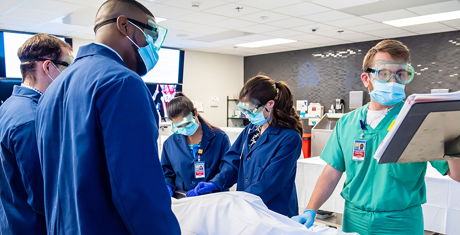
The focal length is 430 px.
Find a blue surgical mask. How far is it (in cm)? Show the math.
Pixel: (147, 52)
Endpoints: (136, 25), (151, 69)
Apparent span = √((151 − 136)² + (69 − 25)²) = 46 px
True span ≈ 14.7 cm
Distance = focal length × true span ÷ apparent span = 430 × 14.7 ÷ 46 = 137.4 cm
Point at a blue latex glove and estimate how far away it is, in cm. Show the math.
Pixel: (202, 189)
Endpoints: (186, 194), (215, 184)
Apparent span = √((215 − 186)² + (194 − 184)²) = 31 px
True span ≈ 14.2 cm
Distance = focal length × true span ÷ apparent span = 430 × 14.2 ÷ 31 = 197.0 cm
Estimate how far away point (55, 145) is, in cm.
117.0
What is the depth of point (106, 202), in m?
1.13
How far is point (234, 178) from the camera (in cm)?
206.9
